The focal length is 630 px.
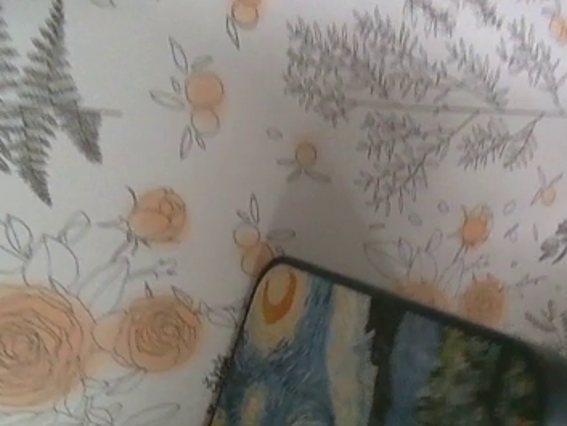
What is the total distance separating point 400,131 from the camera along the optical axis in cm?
25.1

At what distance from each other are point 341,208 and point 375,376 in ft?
0.324

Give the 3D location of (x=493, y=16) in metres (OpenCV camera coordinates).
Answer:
(0.090, -0.084, 0.265)

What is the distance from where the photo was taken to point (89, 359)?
0.686 feet

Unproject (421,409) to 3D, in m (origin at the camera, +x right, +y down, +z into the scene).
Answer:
(0.031, 0.045, 0.138)

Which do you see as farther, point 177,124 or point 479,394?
point 177,124

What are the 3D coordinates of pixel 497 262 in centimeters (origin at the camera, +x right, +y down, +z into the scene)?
(10.0, 2.3, 28.2)

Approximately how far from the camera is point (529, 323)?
0.295m

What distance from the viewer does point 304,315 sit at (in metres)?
0.192

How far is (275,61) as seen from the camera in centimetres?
22.6

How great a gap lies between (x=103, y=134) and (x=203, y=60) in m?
0.041

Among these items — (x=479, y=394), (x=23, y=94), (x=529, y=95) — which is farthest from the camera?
(x=529, y=95)

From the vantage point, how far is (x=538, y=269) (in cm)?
29.4

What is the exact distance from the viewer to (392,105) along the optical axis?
9.78 inches

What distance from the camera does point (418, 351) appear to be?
14.4cm

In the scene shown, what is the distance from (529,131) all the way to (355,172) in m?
0.096

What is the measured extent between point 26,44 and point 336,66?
0.102 m

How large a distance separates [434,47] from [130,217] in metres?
0.137

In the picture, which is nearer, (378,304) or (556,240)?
(378,304)

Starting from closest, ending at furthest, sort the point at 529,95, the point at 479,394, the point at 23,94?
the point at 479,394, the point at 23,94, the point at 529,95

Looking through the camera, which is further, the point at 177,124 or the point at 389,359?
the point at 177,124

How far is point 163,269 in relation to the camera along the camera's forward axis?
0.710 feet

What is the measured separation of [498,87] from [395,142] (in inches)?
2.34
